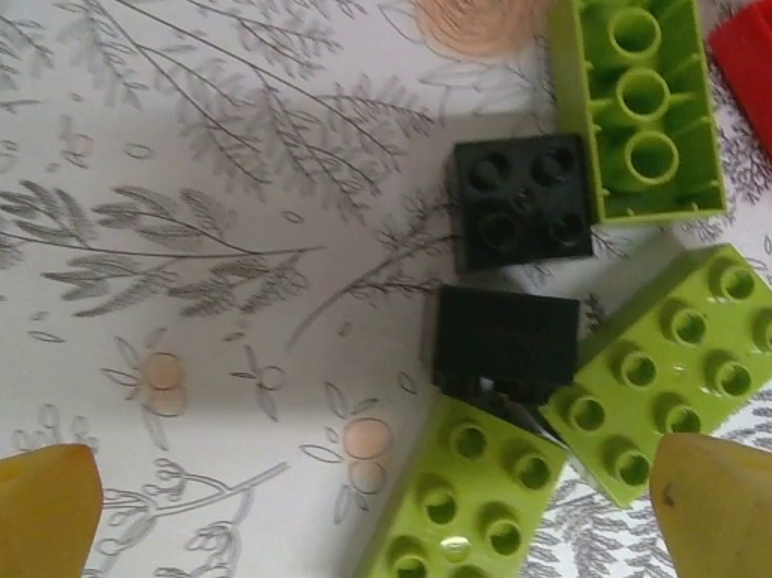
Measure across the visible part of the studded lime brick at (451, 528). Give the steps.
Actual size ≈ 3.3 cm
Edges: (394, 502), (524, 561)
Apparent size = √((524 − 394)² + (561 − 502)²) = 143 px
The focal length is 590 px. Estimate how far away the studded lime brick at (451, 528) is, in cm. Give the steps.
Distance = focal length × actual size ÷ apparent size = 590 × 3.3 ÷ 143 = 13.6 cm
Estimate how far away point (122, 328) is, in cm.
15.9
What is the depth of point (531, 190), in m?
0.14
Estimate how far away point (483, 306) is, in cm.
13.7
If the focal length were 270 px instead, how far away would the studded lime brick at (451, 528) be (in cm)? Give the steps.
Distance = focal length × actual size ÷ apparent size = 270 × 3.3 ÷ 143 = 6.2 cm
